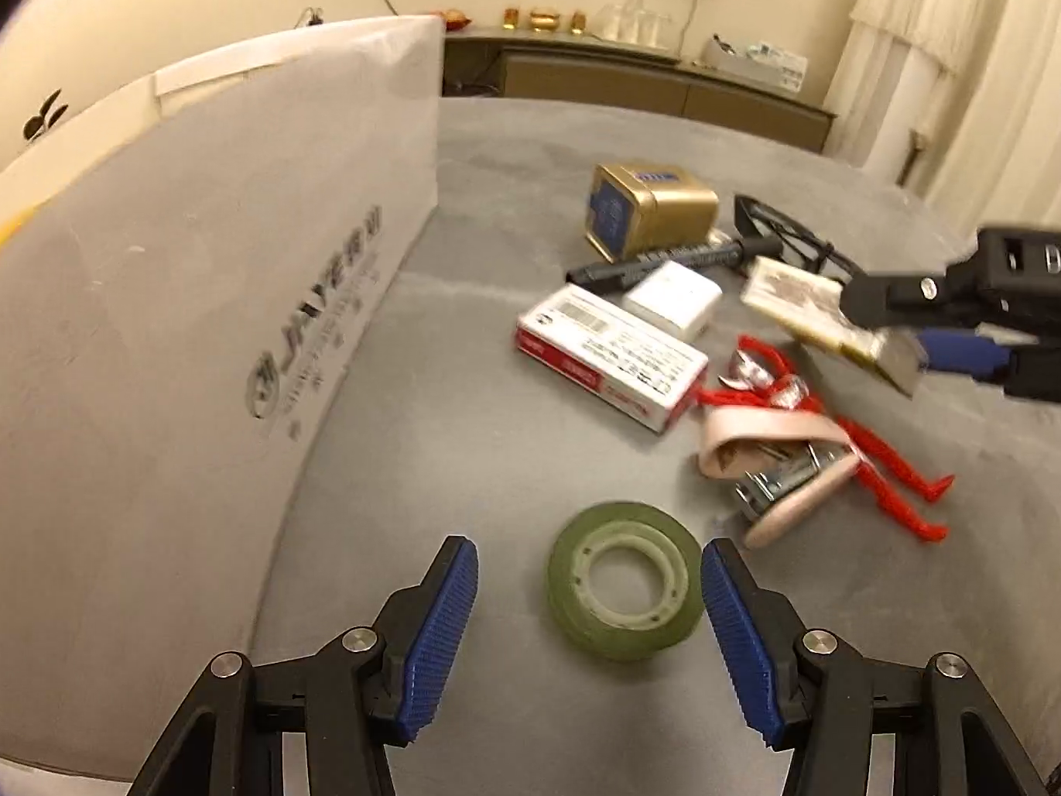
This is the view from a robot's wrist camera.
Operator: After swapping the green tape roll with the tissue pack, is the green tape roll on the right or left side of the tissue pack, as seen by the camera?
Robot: right
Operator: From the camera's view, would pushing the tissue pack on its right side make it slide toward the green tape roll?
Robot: yes
